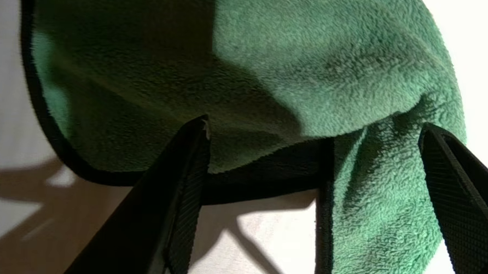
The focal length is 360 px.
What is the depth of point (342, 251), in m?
0.194
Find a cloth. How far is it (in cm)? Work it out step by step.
Location: (273, 37)
Edge pixels: (40, 120), (463, 120)
Apparent size = 463 - 40 = 423 px
True size ≈ 18.4 cm
Distance = focal length * true size / apparent size = 360 * 18.4 / 423 = 15.7 cm
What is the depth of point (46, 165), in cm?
16.6
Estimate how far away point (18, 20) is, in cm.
14.6
